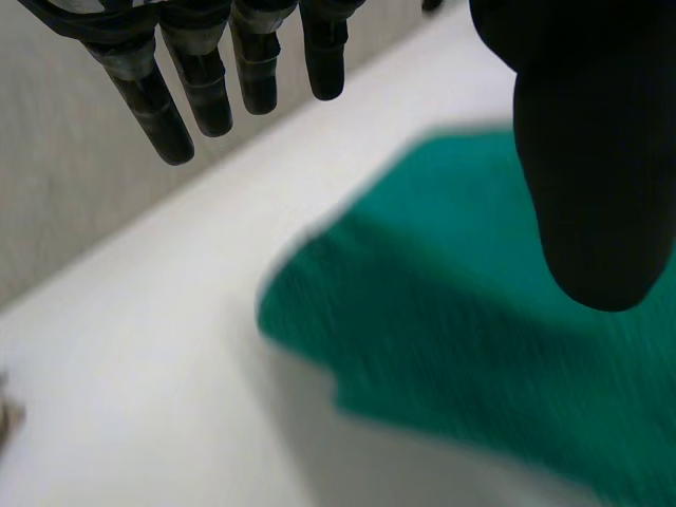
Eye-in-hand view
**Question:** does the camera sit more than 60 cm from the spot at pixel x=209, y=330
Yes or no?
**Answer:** no

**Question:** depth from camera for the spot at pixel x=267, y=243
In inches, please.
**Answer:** approx. 14.0 in

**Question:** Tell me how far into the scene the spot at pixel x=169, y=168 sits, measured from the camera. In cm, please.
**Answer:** approx. 62.0 cm

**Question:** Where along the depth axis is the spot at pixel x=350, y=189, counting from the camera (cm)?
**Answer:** approx. 36.3 cm

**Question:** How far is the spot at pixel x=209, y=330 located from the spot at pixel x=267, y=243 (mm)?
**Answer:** approx. 94 mm

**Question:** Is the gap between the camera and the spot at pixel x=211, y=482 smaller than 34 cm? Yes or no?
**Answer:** yes

